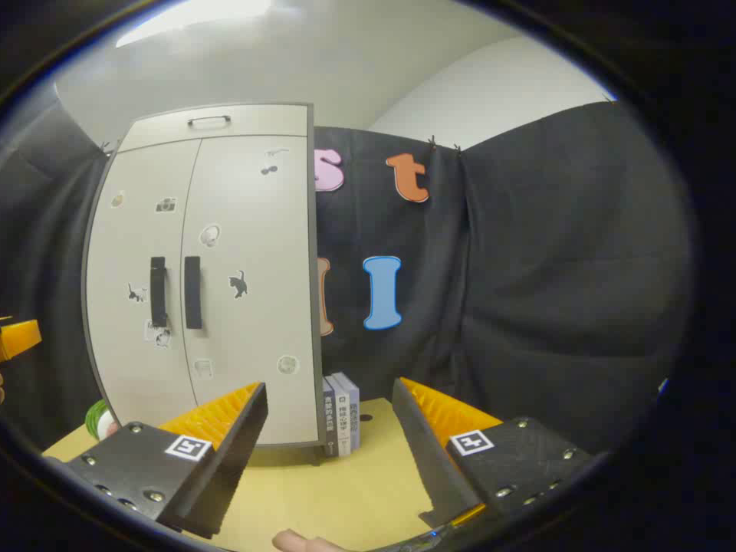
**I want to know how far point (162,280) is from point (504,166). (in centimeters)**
About 121.0cm, straight-line.

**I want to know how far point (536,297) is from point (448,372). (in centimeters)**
About 55.9cm, straight-line.

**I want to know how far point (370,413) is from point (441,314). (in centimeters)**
About 53.1cm, straight-line.

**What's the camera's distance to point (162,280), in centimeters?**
That's 33.7cm.

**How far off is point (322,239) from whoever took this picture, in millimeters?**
Roughly 879mm from the viewpoint.

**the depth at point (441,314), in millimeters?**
985mm from the camera.

